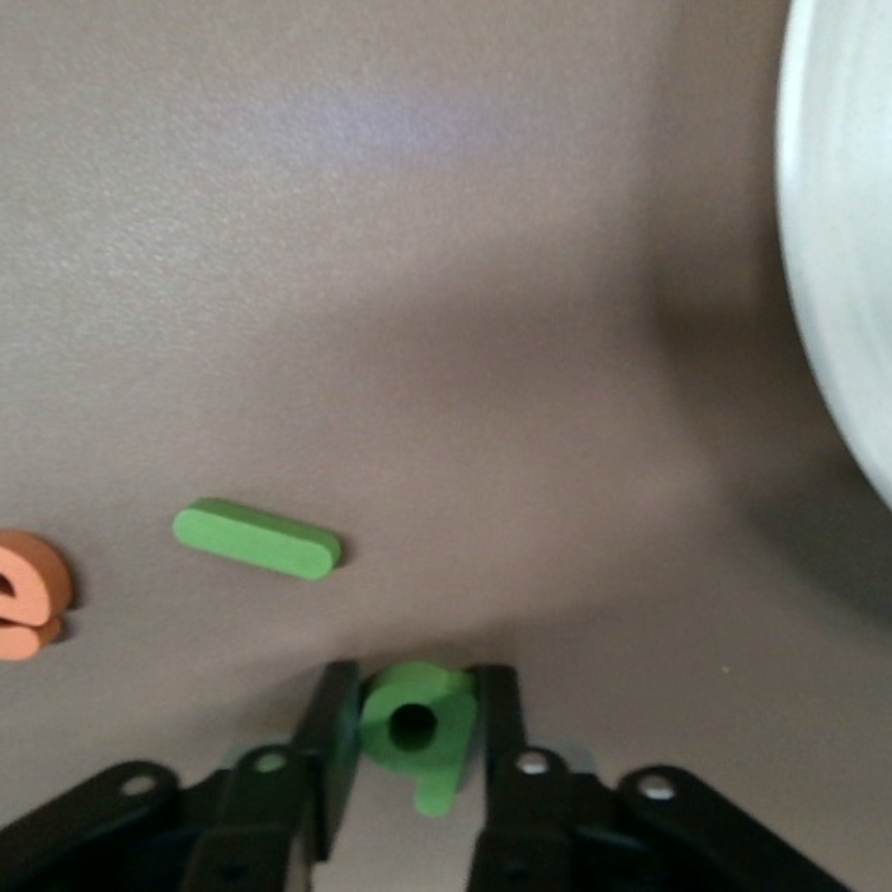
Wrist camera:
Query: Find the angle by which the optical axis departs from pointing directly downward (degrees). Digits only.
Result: 14
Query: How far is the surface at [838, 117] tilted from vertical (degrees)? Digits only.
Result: 51
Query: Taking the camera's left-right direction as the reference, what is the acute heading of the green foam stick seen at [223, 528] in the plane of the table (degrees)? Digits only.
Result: 16
